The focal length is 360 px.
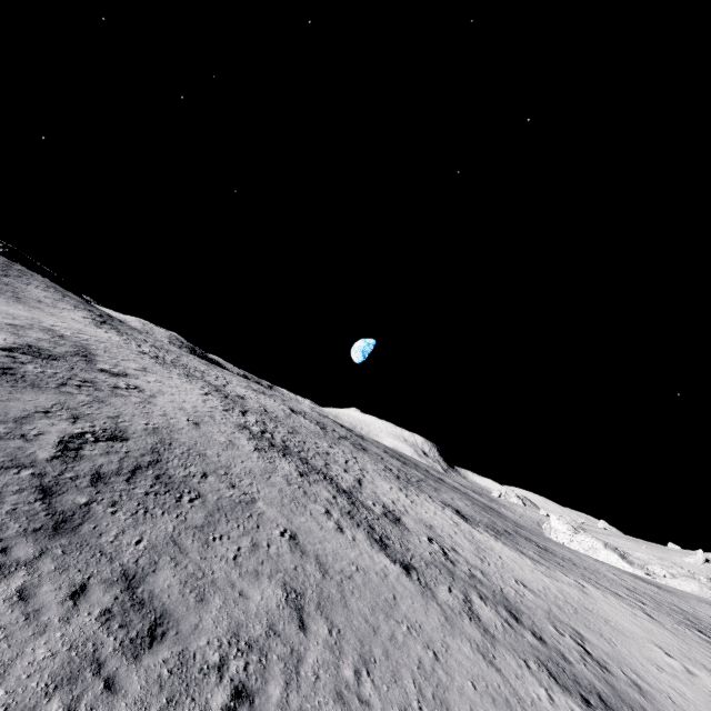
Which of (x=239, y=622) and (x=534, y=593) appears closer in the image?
(x=239, y=622)

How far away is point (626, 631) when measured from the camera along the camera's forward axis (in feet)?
70.8

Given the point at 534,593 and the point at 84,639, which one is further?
the point at 534,593

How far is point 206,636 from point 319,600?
14.2 feet

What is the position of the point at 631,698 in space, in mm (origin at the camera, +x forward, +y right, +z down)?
(14602, 11339, 14077)

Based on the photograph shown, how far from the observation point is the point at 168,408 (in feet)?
81.2

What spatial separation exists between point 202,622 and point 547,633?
16.7 metres

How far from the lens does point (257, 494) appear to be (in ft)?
57.9

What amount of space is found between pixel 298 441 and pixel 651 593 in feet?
125

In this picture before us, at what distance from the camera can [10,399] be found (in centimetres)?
1500

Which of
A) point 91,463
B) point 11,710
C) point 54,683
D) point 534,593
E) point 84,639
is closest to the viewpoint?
point 11,710

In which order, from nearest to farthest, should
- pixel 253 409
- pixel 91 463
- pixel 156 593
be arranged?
pixel 156 593 < pixel 91 463 < pixel 253 409

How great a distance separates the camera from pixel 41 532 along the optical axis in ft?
30.2

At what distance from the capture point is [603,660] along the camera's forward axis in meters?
16.8

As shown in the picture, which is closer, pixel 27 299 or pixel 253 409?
pixel 253 409

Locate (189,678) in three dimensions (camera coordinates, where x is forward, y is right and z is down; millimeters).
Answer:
(7469, -3489, 6780)

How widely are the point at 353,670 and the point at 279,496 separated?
1000cm

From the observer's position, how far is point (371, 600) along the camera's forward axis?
13.3 metres

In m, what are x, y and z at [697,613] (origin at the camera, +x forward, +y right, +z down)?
(33.00, 31.71, 23.98)

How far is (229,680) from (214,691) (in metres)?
0.43

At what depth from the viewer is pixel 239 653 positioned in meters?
8.58

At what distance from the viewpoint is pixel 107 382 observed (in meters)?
23.9

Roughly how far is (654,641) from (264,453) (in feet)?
88.8
